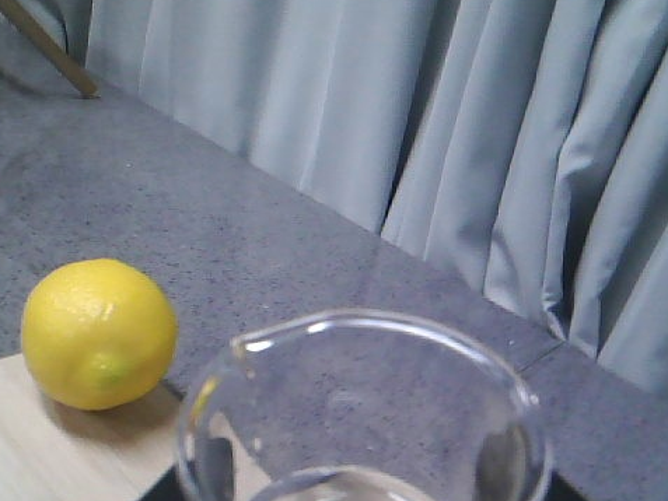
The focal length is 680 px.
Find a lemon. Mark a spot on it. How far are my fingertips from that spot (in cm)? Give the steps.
Where the fingertips would meet: pixel (367, 485), depth ~ 11.7 cm
Lemon: pixel (98, 328), depth ~ 28.6 cm
Ahead = object depth - fingertip depth = 28.6 - 11.7 = 16.9 cm
Right of the fingertips ~ -11.0 cm
Down from the fingertips ~ -2.0 cm
Straight-line distance = sqrt(ahead**2 + right**2 + down**2) = sqrt(16.9**2 + (-11.0)**2 + (-2.0)**2) = 20.3 cm
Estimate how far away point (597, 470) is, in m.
0.422
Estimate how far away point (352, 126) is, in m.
0.644
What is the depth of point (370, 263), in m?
0.596
